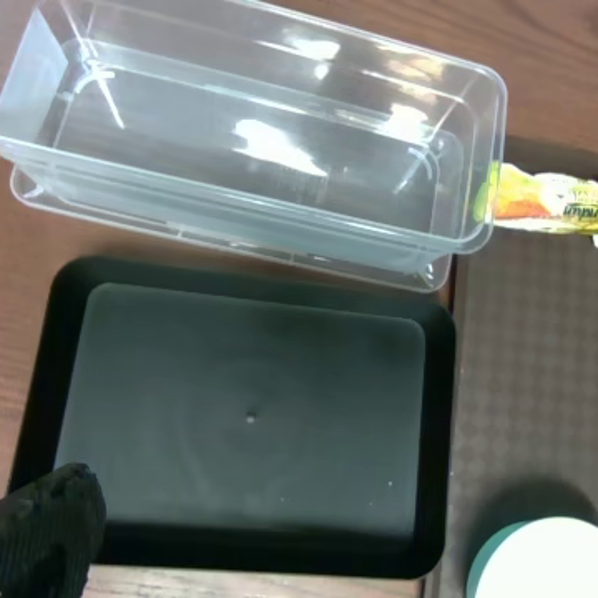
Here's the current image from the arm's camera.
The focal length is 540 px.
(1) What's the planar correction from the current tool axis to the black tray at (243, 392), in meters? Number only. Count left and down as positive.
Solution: [0.077, 0.156]
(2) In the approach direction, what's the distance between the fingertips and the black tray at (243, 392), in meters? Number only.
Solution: 0.244
